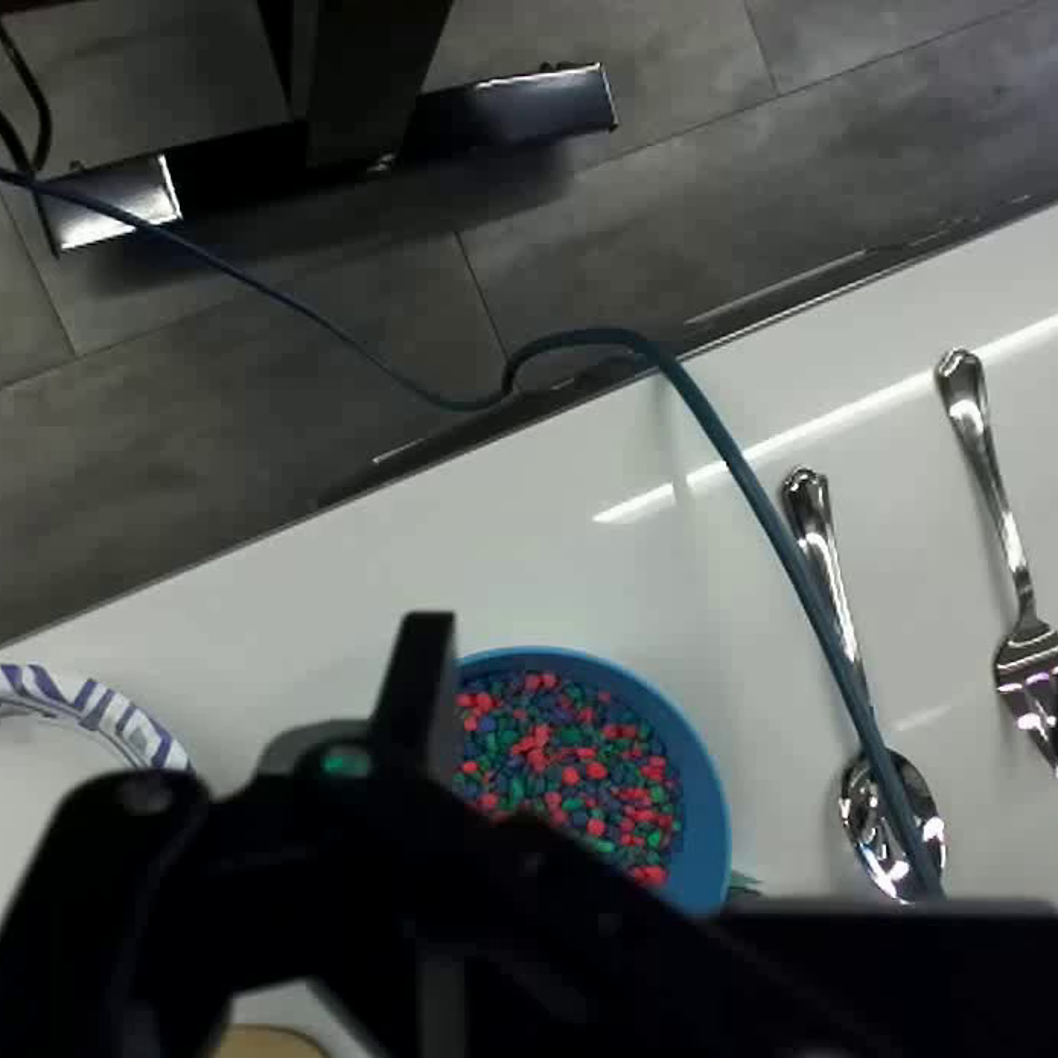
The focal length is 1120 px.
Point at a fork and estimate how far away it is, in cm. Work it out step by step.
Position in the image: (1002, 532)
Edge pixels: (966, 350), (1049, 766)
Span in the image = √((1049 − 966)² + (766 − 350)²) = 424 px
True span ≈ 21.5 cm
Depth = focal length × true span / span in the image = 1120 × 21.5 / 424 = 56.8 cm
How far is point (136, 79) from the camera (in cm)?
124.4
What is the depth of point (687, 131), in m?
1.406
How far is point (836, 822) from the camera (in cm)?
54.4
